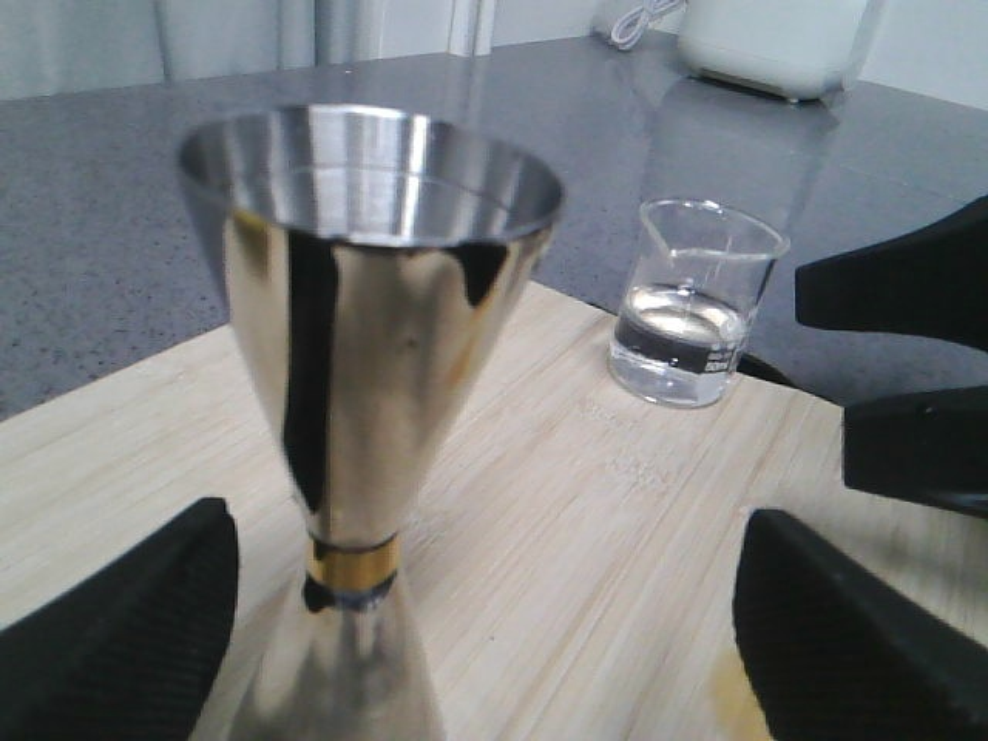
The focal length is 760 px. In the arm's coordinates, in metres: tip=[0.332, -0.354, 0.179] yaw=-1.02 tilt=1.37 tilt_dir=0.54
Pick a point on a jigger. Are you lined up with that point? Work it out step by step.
Jigger: pixel (366, 388)
Going straight down, the gripper lands at: (492, 556)
Error right in the picture ≈ -0.019 m
Error up in the picture ≈ -0.012 m, after correcting for the viewing angle (in raw pixels, the point is above the landing spot)
Picture right, in the arm's axes = (cos(yaw), sin(yaw)) = (cos(-1.02), sin(-1.02)) = (0.523, -0.852)
Picture up, in the arm's axes = (-sin(yaw), cos(yaw)) = (0.852, 0.523)
Move = error right × picture right + error up × picture up = -0.019 × (0.523, -0.852) + (-0.012) × (0.852, 0.523) = (-0.020, 0.010) m
Goal = tip + move = (0.332, -0.354) + (-0.020, 0.010) = (0.312, -0.344) m
Length of the move = √((-0.020)² + 0.010²) = 0.022 m
Lined up (within 0.02 m)? 0.022 ≥ 0.02, so no
